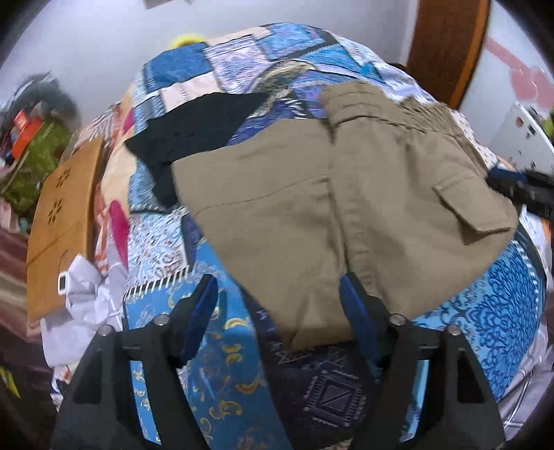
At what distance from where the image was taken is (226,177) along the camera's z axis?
0.532 ft

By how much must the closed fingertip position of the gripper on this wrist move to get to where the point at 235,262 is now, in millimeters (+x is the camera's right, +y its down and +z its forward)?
(-27, -10, 1)

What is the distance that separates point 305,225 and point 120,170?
387mm

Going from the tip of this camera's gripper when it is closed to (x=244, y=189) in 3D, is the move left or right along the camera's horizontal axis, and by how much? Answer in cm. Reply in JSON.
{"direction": "left", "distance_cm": 2.4}

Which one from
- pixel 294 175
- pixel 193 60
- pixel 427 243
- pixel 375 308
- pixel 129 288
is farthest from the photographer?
pixel 193 60

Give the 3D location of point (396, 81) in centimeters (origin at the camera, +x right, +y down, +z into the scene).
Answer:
(32.1, -38.4, 41.3)

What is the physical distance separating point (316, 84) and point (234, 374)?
1.174 ft

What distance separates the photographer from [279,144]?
0.564ft

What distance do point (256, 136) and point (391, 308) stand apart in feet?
0.590

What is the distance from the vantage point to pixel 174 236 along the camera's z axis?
0.223m

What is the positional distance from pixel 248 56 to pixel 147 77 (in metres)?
0.318

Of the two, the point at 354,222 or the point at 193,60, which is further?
the point at 193,60

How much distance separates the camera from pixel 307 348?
9.7 cm

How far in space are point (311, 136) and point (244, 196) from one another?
0.242 ft

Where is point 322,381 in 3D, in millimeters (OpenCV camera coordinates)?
(22, 78, 83)

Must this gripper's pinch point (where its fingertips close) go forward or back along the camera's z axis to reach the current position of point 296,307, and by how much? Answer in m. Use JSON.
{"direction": "back", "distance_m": 0.021}

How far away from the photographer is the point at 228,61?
48.3 cm

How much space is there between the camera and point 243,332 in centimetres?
11.4

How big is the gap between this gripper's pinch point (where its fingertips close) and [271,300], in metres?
0.017

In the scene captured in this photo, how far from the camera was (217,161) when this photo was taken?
0.172 meters

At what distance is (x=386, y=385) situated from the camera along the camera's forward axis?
0.041 meters

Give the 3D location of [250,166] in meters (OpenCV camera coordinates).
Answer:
(-0.022, -0.046, 0.166)

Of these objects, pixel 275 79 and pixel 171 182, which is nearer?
pixel 171 182

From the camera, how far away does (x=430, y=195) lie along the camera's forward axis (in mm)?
104

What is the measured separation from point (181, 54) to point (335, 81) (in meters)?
0.530

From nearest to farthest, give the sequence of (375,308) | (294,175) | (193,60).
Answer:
(375,308) < (294,175) < (193,60)

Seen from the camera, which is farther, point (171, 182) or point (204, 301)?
point (171, 182)
